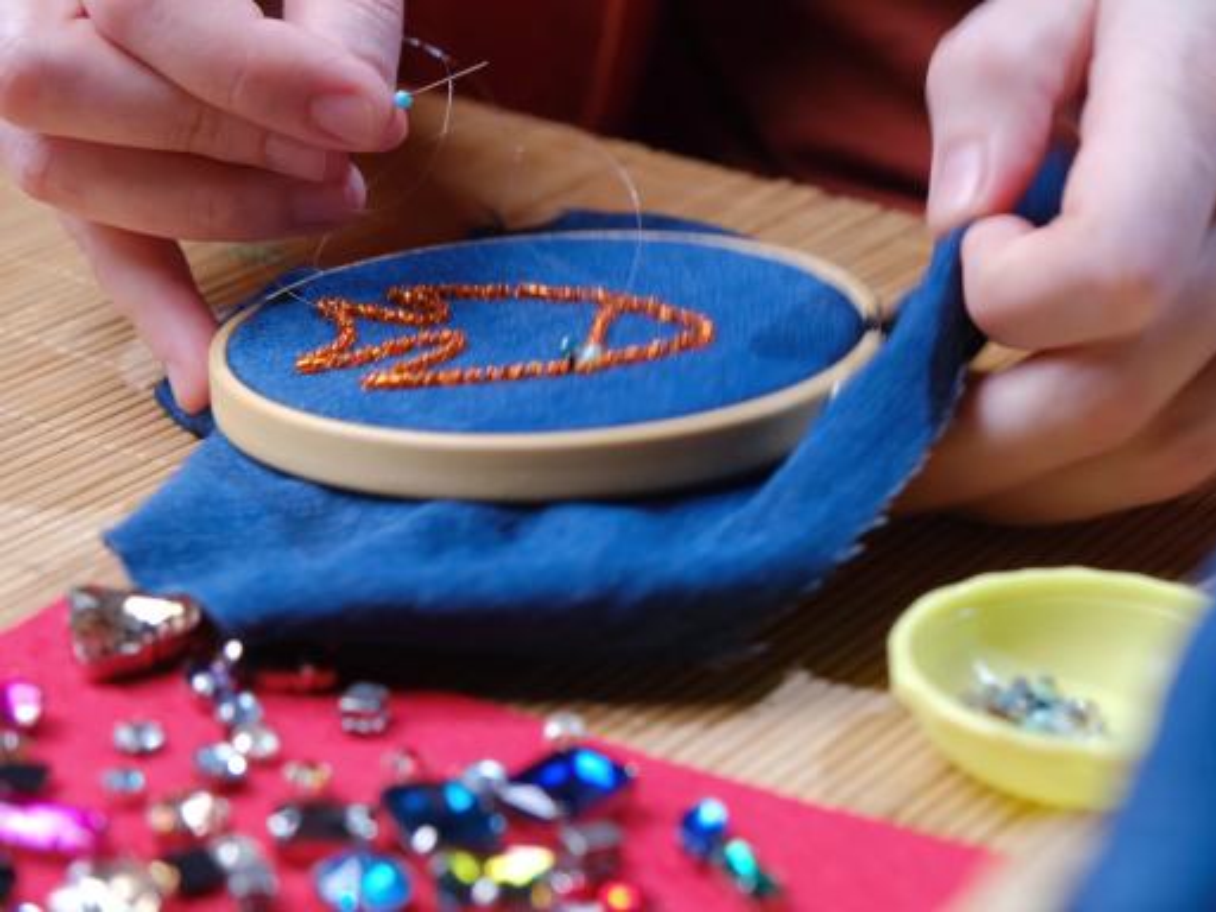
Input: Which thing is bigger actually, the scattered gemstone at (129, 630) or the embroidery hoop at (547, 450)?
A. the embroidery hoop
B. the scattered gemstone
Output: A.
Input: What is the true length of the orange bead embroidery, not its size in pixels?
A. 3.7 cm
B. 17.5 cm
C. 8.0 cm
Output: C.
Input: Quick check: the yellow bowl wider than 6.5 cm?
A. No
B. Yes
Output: A.
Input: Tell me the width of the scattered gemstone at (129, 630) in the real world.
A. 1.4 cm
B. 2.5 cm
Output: A.
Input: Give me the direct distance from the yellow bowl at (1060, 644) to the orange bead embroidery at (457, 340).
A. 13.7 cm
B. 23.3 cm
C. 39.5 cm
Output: A.
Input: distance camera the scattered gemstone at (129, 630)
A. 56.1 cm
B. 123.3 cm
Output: A.
